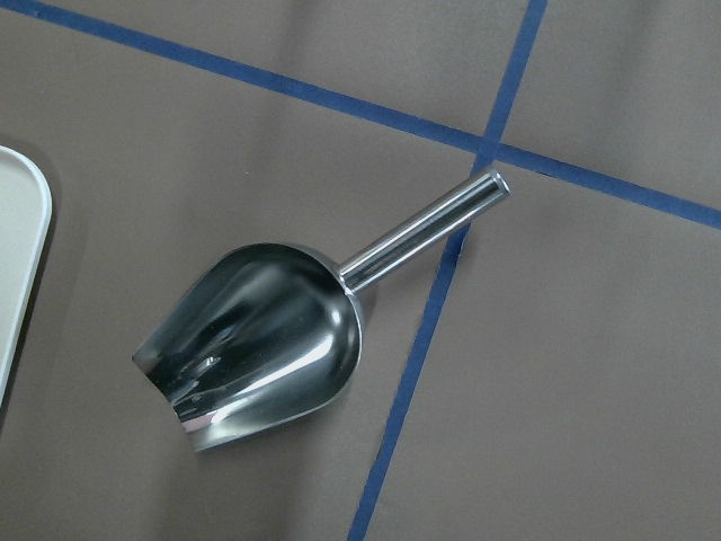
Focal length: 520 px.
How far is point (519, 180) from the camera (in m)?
0.303
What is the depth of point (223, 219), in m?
0.318
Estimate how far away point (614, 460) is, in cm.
31.1
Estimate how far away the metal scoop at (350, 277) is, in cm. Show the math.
Real size ≈ 23.0 cm
Endpoints: (170, 404), (499, 173)
Size in pixels = sqrt((499 - 170)^2 + (404 - 173)^2) = 402 px
Distance from the camera = focal length * real size / size in pixels = 520 * 23.0 / 402 = 29.8 cm
